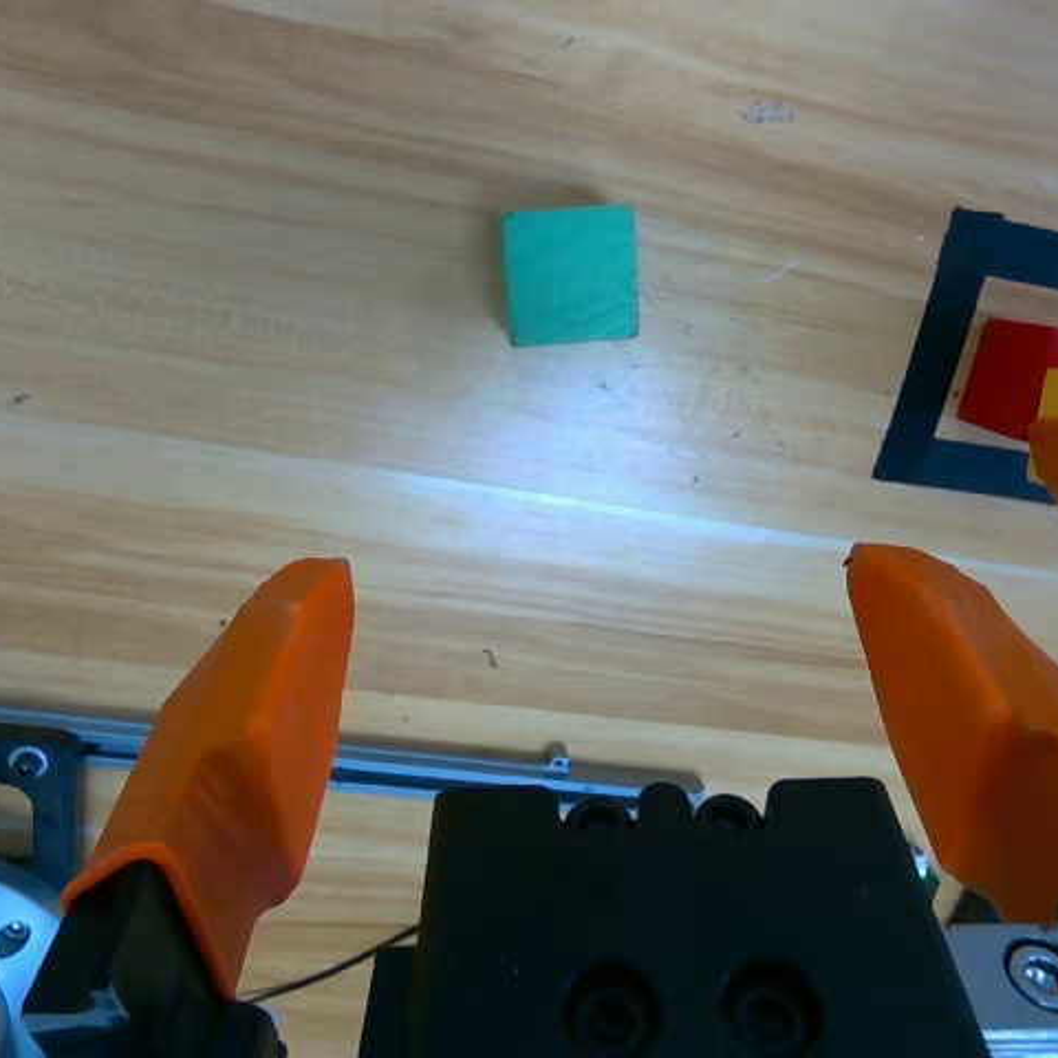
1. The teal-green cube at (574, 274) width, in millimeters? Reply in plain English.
A gripper closing on the teal-green cube at (574, 274) needs an opening of about 41 millimeters.
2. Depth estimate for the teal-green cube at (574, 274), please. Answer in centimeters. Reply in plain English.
The teal-green cube at (574, 274) is at a depth of 26.5 centimeters.
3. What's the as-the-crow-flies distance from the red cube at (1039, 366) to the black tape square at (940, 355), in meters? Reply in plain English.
Straight-line distance, the red cube at (1039, 366) to the black tape square at (940, 355): 0.039 meters.
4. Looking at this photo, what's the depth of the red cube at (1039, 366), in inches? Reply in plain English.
From the viewpoint of this photo, the red cube at (1039, 366) is 11.7 inches away.
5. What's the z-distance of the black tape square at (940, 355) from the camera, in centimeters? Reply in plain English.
Looking through the camera, the black tape square at (940, 355) is about 32.9 centimeters away.
